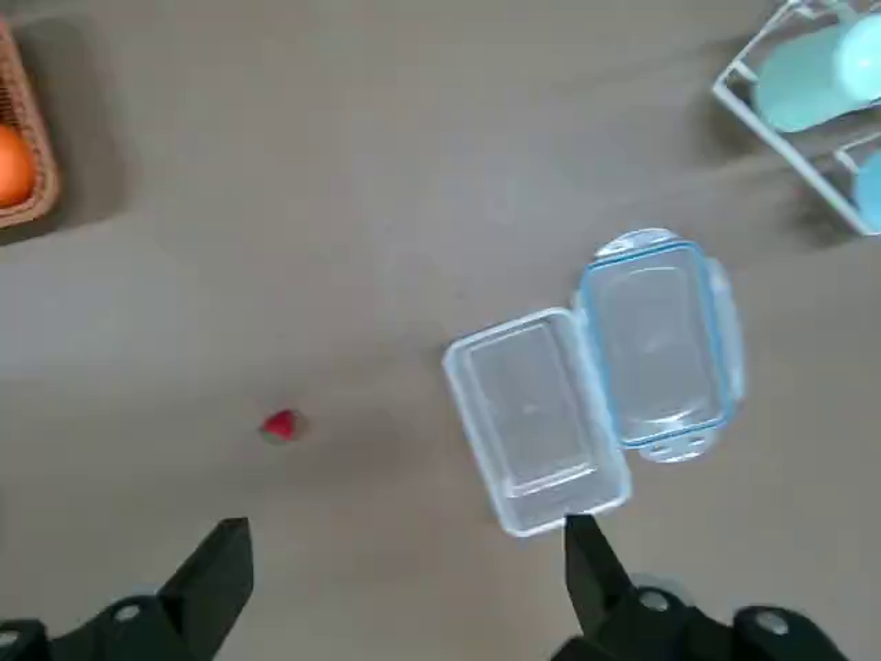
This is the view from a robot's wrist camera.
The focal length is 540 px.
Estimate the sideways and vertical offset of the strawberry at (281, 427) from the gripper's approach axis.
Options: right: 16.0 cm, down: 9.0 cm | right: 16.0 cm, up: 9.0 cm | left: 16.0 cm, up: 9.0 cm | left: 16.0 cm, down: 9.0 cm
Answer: left: 16.0 cm, down: 9.0 cm
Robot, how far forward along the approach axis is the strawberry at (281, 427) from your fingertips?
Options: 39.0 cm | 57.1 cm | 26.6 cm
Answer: 39.0 cm
